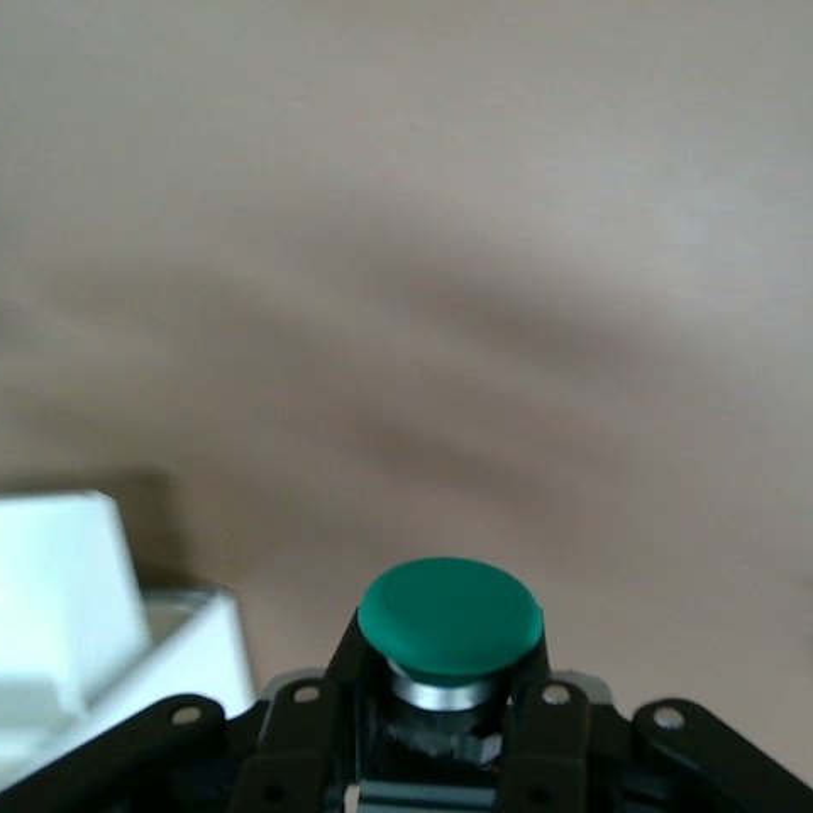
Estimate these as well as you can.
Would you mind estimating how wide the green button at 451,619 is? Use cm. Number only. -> 4.0
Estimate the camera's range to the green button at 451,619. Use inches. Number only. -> 5.7
